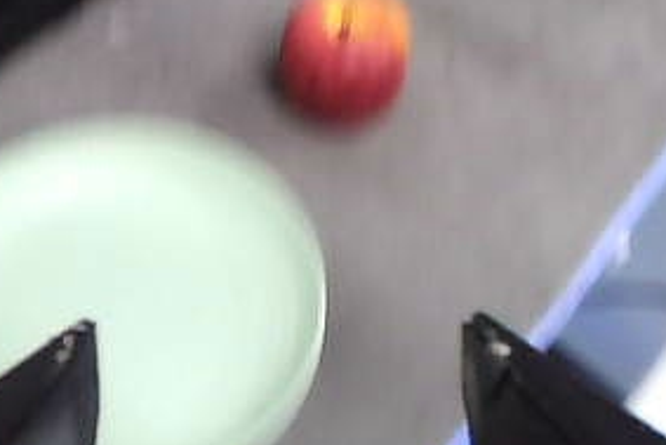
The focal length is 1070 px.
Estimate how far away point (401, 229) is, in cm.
55.3
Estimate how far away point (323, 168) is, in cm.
57.5
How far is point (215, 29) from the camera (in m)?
0.63
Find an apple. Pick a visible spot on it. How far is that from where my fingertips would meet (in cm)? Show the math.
Where the fingertips would meet: pixel (291, 394), depth ≈ 12.3 cm
Apple: pixel (342, 50), depth ≈ 55.3 cm
Ahead = object depth - fingertip depth = 55.3 - 12.3 = 43.0 cm
Right of the fingertips ≈ 3.0 cm
Down from the fingertips ≈ -7.5 cm
Straight-line distance = √(ahead² + right² + down²) = √(43.0² + 3.0² + (-7.5)²) = 43.8 cm
